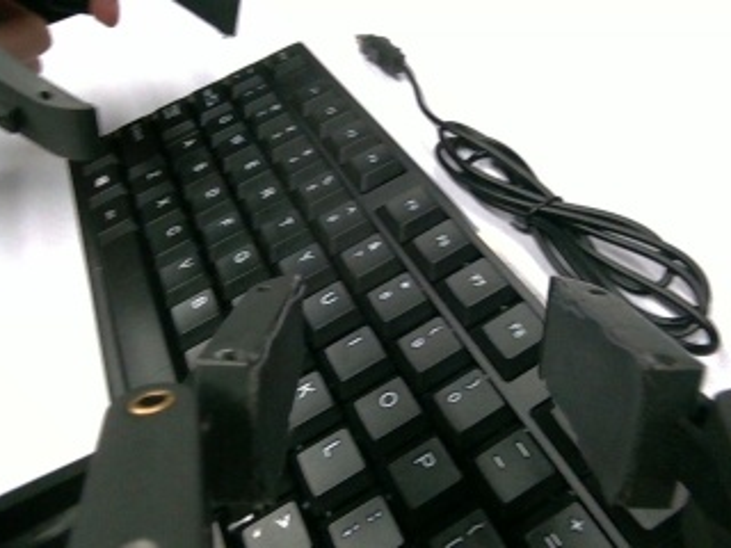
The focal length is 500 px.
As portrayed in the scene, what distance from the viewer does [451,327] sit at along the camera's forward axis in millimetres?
142

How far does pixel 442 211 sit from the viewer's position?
0.545 ft

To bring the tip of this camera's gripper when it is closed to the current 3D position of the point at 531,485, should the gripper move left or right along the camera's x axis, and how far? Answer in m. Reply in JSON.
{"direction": "right", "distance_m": 0.027}

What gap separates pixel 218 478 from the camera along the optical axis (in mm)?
65

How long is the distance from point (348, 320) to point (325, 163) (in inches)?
2.83

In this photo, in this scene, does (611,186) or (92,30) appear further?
(92,30)

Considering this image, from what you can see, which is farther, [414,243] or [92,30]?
[92,30]

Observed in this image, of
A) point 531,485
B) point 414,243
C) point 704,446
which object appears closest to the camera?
point 704,446

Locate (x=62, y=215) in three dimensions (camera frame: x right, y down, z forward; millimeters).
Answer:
(-140, -27, 232)

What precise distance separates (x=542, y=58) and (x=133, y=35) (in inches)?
10.17

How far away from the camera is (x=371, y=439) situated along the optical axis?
12.7 cm

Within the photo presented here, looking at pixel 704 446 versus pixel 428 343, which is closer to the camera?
pixel 704 446

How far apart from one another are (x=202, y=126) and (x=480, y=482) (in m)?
0.190

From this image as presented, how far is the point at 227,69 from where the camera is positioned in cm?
28.0

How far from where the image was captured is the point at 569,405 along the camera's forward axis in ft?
0.291

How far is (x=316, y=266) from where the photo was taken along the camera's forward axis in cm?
16.2

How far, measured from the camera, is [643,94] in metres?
0.211

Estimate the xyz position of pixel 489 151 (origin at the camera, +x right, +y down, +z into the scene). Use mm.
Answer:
(49, -48, 193)

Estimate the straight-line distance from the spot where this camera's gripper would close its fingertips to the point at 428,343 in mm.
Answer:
29

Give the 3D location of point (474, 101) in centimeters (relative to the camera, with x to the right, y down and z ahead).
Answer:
(5.0, -8.0, 22.9)

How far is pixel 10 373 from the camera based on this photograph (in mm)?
184

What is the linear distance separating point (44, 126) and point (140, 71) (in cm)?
17.2

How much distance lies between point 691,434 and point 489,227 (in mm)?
126

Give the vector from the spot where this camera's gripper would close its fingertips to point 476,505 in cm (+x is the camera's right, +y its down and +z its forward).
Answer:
(1.5, 4.7, 0.2)

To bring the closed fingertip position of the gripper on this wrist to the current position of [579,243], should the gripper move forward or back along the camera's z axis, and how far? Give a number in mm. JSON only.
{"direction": "forward", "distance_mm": 51}

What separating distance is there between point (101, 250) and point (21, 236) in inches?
2.69

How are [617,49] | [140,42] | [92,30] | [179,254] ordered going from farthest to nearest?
[92,30]
[140,42]
[617,49]
[179,254]
